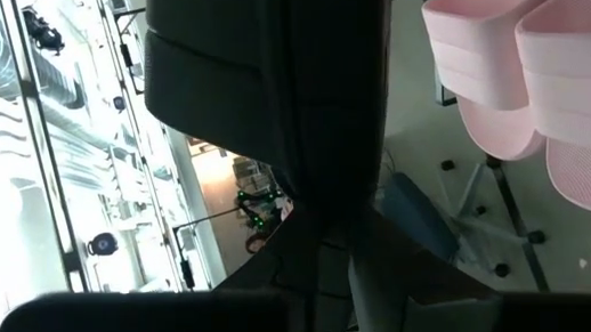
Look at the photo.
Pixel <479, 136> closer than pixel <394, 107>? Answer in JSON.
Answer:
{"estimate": true}
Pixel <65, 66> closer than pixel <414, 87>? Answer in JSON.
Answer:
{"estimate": false}
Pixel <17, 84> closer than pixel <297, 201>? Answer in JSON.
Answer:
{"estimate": false}
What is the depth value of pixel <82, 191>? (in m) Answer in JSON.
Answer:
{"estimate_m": 3.72}
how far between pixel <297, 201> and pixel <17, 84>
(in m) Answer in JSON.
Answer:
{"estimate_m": 3.51}
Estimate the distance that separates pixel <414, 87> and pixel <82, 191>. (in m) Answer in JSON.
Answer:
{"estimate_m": 3.29}
